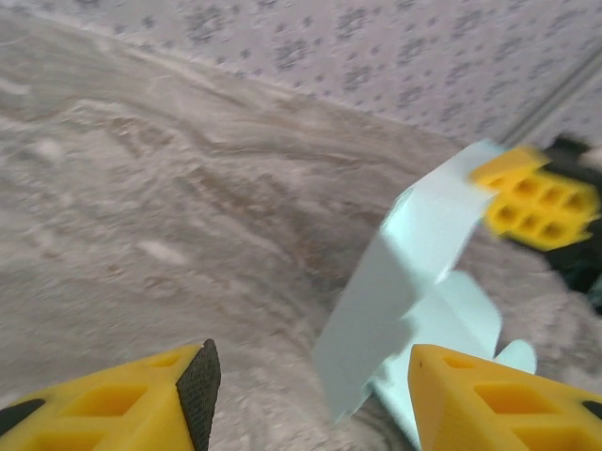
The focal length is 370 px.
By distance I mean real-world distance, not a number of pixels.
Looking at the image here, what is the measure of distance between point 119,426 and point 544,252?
226mm

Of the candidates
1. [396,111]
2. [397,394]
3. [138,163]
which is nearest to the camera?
[397,394]

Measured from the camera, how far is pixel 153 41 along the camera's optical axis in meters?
0.420

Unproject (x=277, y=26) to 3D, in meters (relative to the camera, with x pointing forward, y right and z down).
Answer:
(0.450, -0.034, -0.245)

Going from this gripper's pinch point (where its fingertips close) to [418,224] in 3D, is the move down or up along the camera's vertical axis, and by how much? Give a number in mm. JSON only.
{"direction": "up", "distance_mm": 36}

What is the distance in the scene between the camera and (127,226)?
0.252 m

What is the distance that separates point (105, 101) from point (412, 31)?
1.359 ft

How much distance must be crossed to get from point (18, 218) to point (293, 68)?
387 mm

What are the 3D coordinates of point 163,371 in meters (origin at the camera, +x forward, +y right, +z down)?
(0.074, -0.029, 0.029)

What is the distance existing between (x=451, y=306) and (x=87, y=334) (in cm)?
31.0

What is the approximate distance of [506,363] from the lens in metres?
0.344

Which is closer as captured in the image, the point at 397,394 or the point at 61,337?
the point at 61,337

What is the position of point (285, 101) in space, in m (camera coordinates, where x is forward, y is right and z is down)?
(0.469, -0.026, -0.158)

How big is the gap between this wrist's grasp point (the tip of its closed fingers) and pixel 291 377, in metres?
0.163

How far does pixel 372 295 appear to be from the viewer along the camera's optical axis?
6.82 inches

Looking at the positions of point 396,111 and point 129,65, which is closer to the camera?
point 129,65

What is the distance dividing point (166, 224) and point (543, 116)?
772 mm

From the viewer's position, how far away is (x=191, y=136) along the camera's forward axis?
0.342 metres

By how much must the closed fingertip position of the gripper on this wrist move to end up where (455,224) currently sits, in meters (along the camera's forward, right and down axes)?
(0.086, 0.072, -0.036)

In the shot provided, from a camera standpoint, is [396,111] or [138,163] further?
[396,111]

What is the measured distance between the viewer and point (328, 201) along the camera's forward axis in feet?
1.254

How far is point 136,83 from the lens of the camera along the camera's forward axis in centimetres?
35.2

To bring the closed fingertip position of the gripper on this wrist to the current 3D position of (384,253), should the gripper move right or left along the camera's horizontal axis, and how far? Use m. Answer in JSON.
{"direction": "right", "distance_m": 0.034}

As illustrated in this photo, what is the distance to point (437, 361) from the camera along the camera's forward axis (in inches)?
3.05

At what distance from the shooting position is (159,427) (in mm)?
62

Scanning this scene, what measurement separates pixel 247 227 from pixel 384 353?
0.171 meters

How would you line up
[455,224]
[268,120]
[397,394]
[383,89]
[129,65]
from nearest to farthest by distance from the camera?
[455,224], [397,394], [129,65], [268,120], [383,89]
